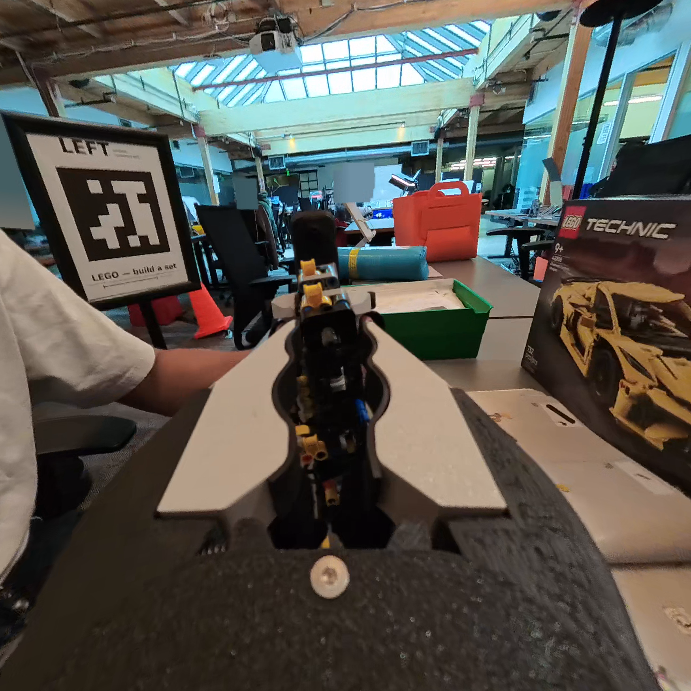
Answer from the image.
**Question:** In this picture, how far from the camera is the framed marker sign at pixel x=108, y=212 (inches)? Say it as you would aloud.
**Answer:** Twenty-three inches

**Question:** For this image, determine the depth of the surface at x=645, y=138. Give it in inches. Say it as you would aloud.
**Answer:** One hundred ninety-six inches

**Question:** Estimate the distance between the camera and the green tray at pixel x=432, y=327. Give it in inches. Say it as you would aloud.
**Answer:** Twenty-three inches

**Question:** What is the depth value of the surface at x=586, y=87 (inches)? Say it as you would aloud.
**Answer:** One hundred ninety-seven inches

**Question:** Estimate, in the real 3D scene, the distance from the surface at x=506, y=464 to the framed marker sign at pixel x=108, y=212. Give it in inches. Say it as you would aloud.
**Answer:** Twenty-nine inches

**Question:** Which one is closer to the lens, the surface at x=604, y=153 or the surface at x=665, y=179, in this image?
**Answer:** The surface at x=665, y=179

